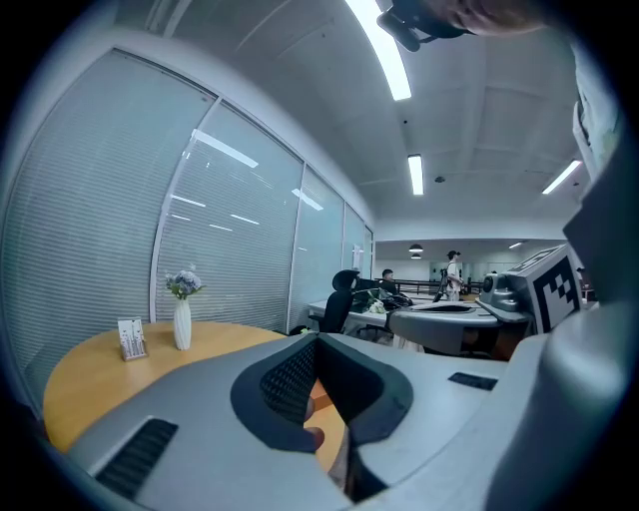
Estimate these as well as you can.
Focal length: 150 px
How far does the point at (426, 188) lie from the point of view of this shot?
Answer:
Close to 3.503 metres.
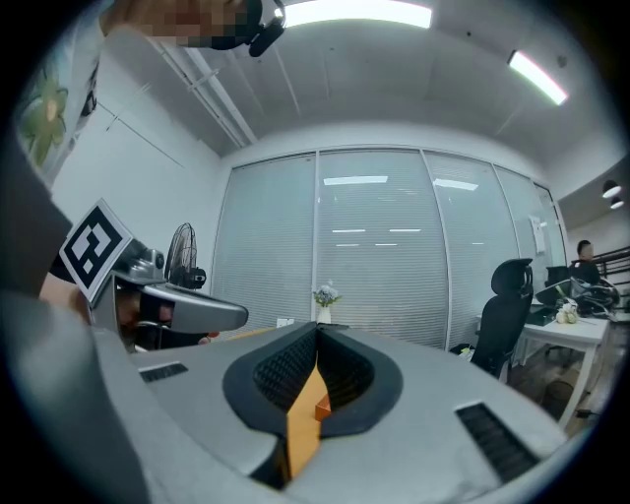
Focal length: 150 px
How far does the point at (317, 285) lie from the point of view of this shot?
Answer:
Close to 1.187 metres.
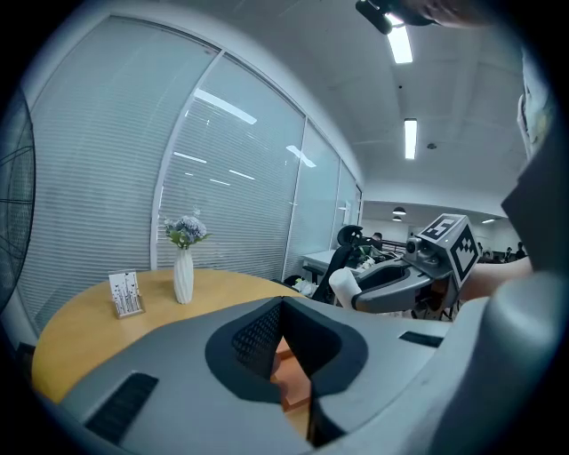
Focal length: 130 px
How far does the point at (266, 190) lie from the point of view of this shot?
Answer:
Close to 1.131 metres.
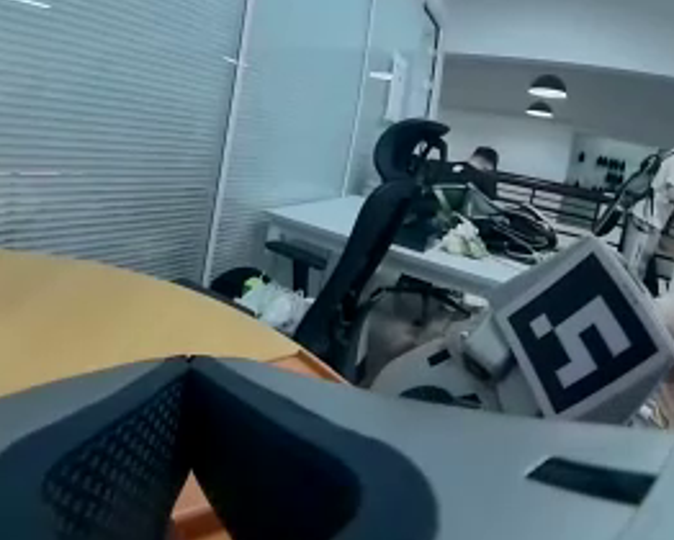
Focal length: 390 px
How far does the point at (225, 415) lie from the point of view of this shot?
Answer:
Close to 0.092 metres.
